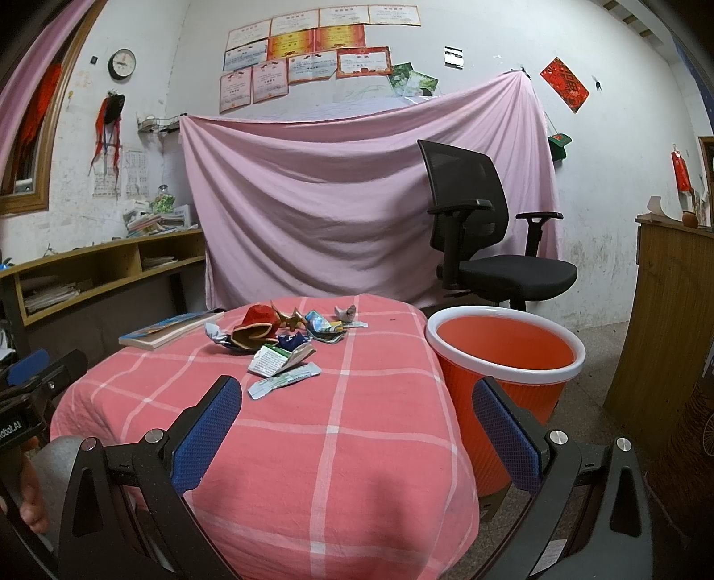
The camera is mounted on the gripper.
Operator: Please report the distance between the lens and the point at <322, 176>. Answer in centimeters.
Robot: Maybe 116.3 centimeters.
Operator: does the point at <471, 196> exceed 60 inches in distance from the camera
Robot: No.
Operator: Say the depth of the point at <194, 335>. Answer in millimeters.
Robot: Close to 410 millimeters.
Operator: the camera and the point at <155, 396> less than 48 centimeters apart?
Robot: Yes.
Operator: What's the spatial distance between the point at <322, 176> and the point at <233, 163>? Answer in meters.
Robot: Straight line: 0.450 meters.
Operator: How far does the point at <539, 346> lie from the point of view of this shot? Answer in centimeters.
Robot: The depth is 43.5 centimeters.
